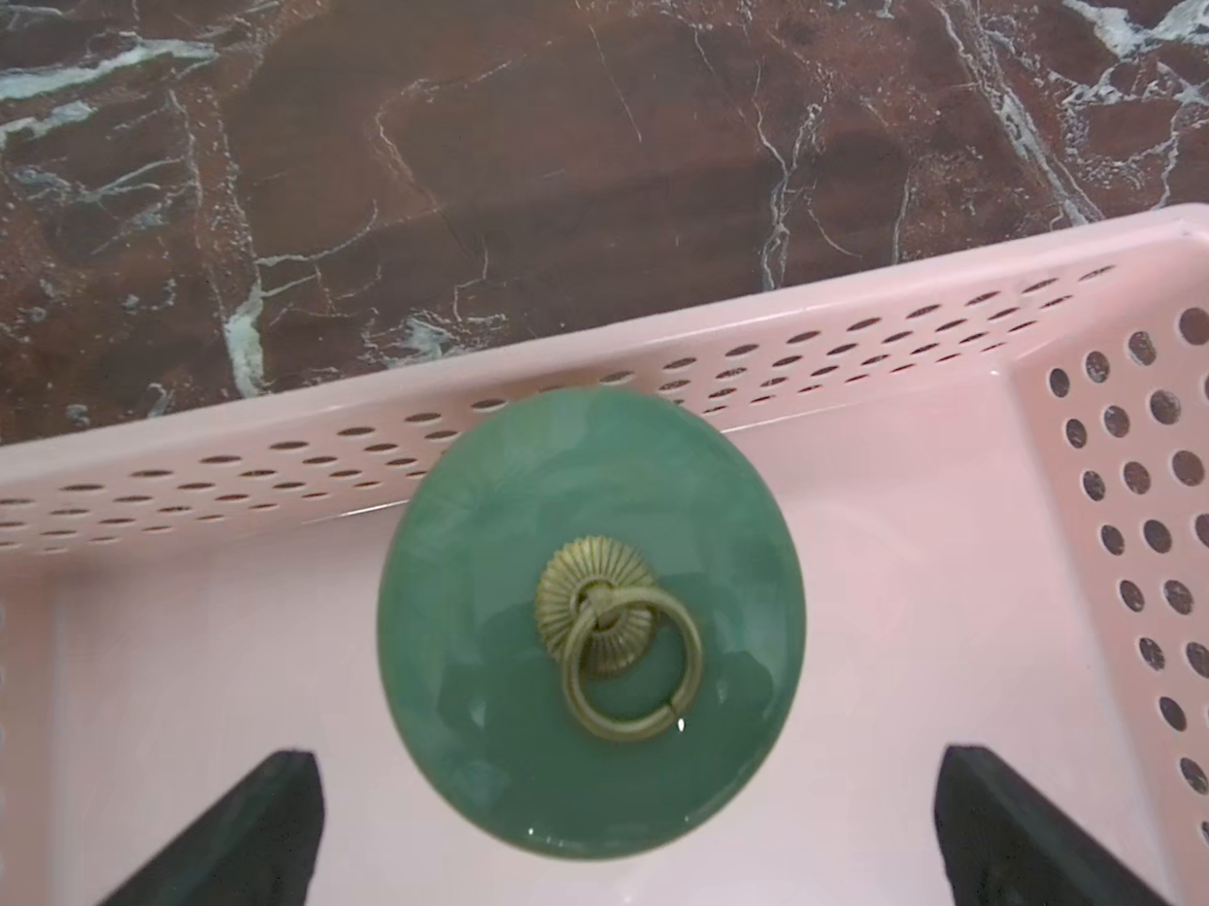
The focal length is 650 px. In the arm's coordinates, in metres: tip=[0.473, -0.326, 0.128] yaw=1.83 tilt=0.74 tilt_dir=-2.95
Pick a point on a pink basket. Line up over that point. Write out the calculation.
Pink basket: at (152, 564)
Spot straight below the gripper: (622, 754)
Gap right in the picture ≈ -0.139 m
Gap up in the picture ≈ 0.033 m
Picture right, in the arm's axes = (cos(yaw), sin(yaw)) = (cos(1.83), sin(1.83)) = (-0.256, 0.967)
Picture up, in the arm's axes = (-sin(yaw), cos(yaw)) = (-0.967, -0.256)
Move = gap right * picture right + gap up * picture up = -0.139 * (-0.256, 0.967) + 0.033 * (-0.967, -0.256) = (0.004, -0.143) m
New position = tip + move = (0.473, -0.326) + (0.004, -0.143) = (0.477, -0.469) m
Distance to move = sqrt(0.004^2 + (-0.143)^2) = 0.143 m
Lined up already (within 0.02 m)? 0.143 >= 0.02, so no
